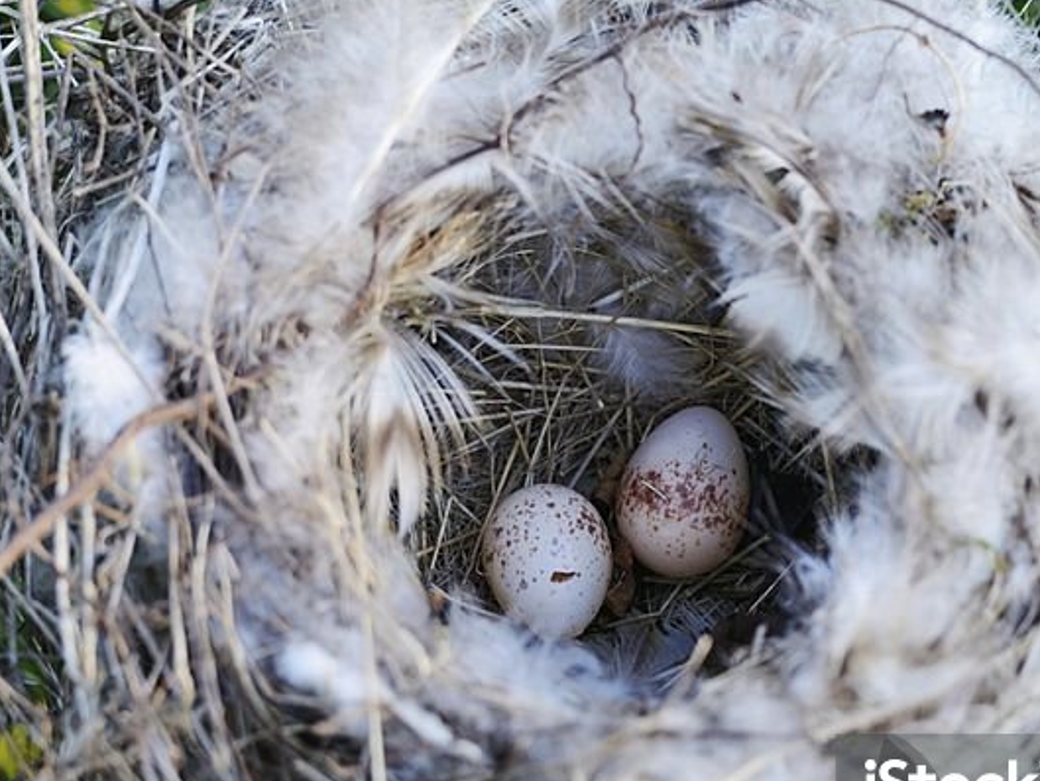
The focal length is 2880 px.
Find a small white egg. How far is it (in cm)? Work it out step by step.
Pixel: (687, 494)
Edges: (667, 577), (704, 408)
Apparent span = √((704 − 667)² + (577 − 408)²) = 173 px
Actual span ≈ 1.7 cm
Distance = focal length × actual span / apparent span = 2880 × 1.7 / 173 = 28.3 cm
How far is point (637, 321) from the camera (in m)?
0.283
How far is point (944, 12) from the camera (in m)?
0.270
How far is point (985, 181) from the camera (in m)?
0.263
